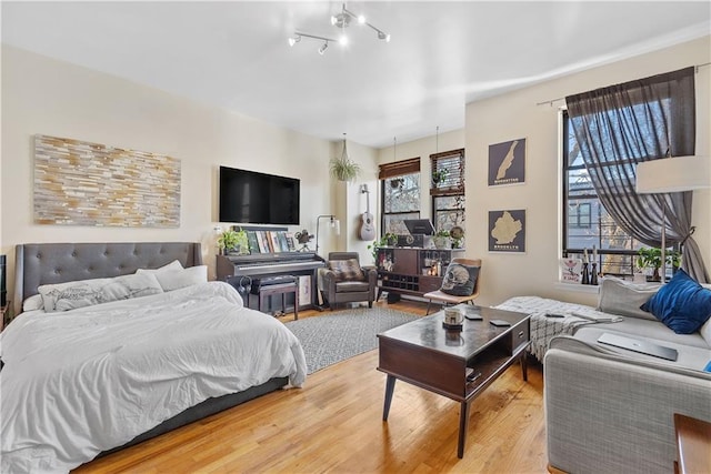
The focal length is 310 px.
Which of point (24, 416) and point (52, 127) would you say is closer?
point (24, 416)

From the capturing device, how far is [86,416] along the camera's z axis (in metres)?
1.60

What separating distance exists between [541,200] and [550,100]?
1143mm

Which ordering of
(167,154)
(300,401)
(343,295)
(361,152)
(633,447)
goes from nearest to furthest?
(633,447) < (300,401) < (167,154) < (343,295) < (361,152)

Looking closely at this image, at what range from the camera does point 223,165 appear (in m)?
4.37

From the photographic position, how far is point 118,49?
9.63 ft

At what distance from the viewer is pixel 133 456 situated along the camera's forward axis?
1.71 m

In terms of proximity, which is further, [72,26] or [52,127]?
[52,127]

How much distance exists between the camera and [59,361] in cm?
164

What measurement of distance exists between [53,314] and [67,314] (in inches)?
4.7

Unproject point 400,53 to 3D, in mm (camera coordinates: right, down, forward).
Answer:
(431, -1758, 2992)

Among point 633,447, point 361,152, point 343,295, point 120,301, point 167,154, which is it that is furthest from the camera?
point 361,152

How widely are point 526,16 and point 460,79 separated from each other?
108cm

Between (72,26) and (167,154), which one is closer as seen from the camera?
(72,26)

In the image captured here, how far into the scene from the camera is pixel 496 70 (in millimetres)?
3350

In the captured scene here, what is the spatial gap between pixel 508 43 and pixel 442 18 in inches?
30.8

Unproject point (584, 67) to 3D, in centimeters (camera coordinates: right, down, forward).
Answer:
(243, -180, 330)

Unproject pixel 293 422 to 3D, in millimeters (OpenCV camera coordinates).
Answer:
(-401, 1207, 2029)

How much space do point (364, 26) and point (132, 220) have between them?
3.18 m

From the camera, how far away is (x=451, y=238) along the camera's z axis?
16.2 feet

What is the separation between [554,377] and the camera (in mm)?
1310

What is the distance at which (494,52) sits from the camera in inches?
118

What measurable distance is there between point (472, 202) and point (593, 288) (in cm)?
167
